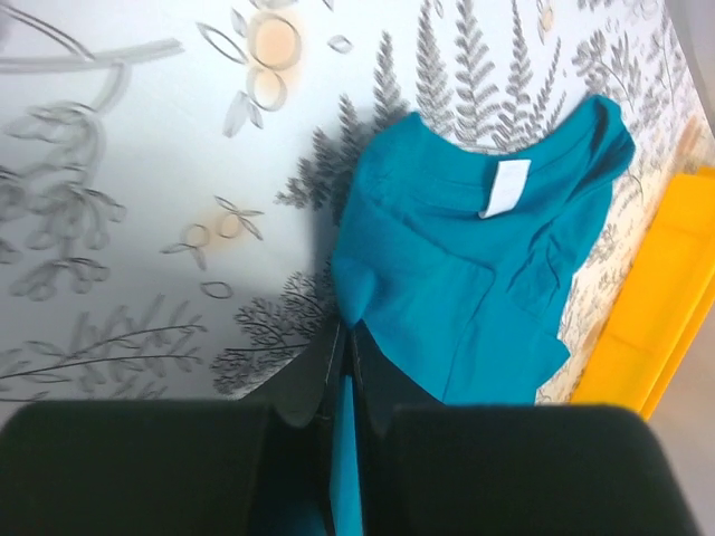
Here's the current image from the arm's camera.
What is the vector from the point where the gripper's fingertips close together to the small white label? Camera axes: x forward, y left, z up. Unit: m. 0.038, -0.071, 0.057
